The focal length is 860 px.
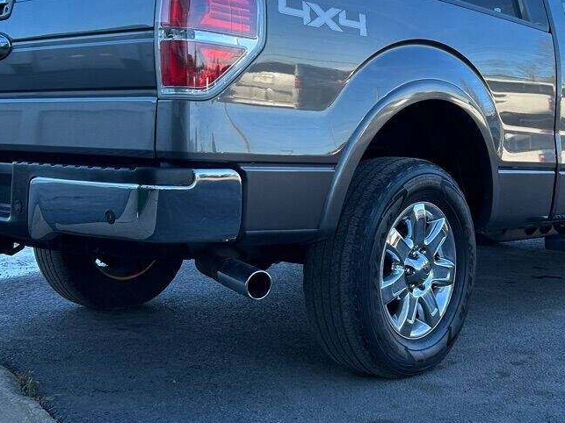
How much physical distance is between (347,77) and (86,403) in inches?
60.0

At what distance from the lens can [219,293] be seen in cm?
524

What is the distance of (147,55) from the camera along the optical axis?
2678 mm

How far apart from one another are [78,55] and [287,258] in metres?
1.14

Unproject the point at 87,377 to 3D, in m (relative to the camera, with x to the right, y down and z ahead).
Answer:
(-0.78, 0.66, 3.53)

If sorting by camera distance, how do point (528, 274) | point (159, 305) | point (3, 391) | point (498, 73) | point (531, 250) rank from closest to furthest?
point (3, 391) → point (498, 73) → point (159, 305) → point (528, 274) → point (531, 250)

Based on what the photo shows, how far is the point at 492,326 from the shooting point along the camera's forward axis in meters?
4.48

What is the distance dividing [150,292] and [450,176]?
1932mm

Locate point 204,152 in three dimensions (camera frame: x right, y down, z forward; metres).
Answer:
(-0.24, -0.18, 2.66)

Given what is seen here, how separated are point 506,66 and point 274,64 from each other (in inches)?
61.0

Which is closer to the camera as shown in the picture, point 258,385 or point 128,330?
point 258,385

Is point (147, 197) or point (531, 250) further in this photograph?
point (531, 250)

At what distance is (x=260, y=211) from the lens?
285 centimetres

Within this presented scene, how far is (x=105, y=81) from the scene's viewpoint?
2827 millimetres

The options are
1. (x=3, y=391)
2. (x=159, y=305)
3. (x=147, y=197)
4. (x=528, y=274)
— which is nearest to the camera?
(x=147, y=197)

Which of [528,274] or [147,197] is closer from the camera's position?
[147,197]

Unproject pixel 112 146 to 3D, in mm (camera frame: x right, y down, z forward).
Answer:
(-548, -211, 2799)

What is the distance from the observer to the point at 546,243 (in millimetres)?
4644

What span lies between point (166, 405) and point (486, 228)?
1.70 m

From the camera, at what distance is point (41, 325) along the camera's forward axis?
4.38 m

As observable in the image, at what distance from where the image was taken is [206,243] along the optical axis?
2.79m

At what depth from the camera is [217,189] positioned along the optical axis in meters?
2.67

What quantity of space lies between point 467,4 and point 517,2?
0.74 metres
